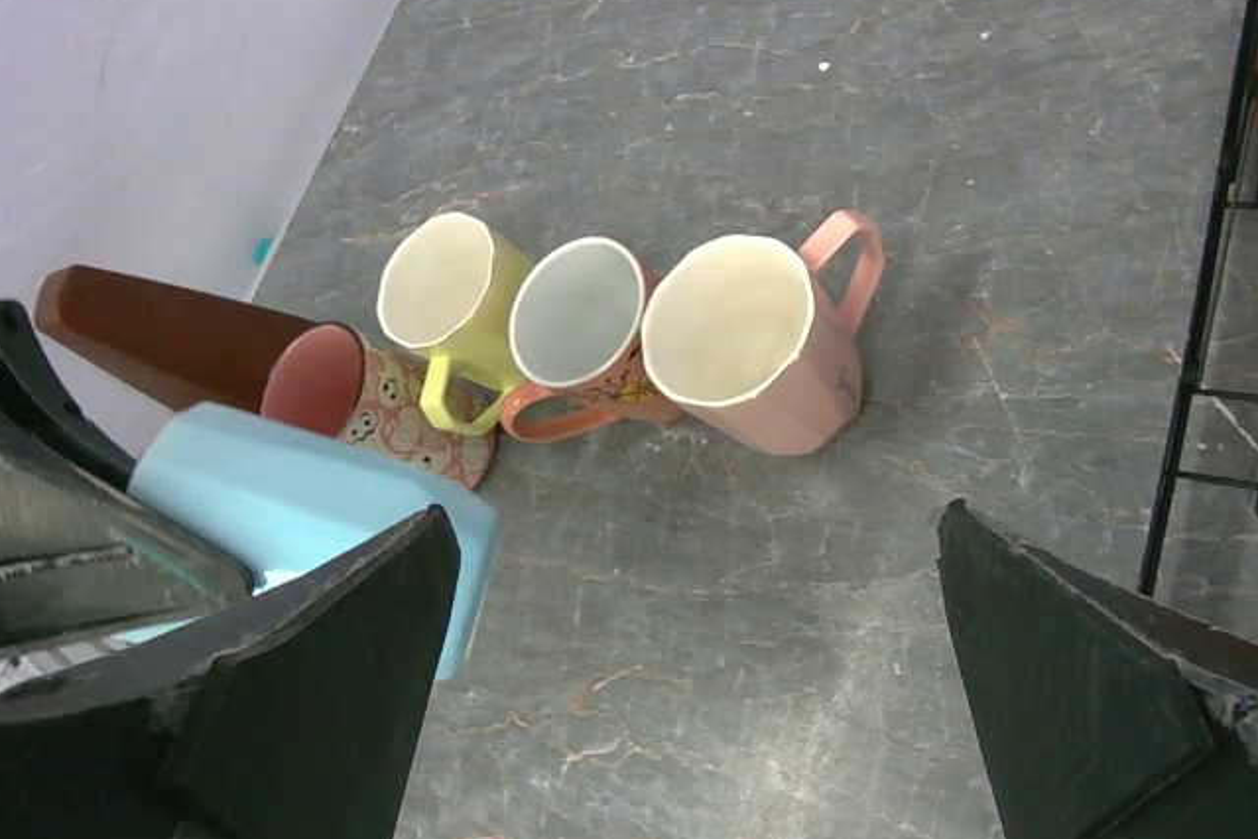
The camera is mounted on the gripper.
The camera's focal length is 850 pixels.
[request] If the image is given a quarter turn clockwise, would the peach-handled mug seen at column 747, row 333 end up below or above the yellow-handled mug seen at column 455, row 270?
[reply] Below
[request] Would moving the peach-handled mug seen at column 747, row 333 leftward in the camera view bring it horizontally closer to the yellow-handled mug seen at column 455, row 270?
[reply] Yes
